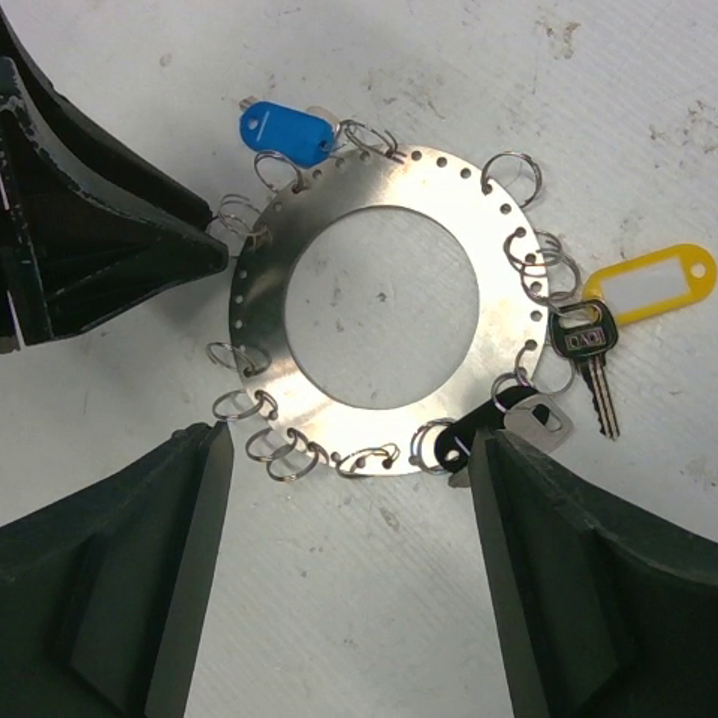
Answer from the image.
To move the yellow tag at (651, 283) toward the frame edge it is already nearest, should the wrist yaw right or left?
left

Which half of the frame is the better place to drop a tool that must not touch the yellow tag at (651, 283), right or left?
left

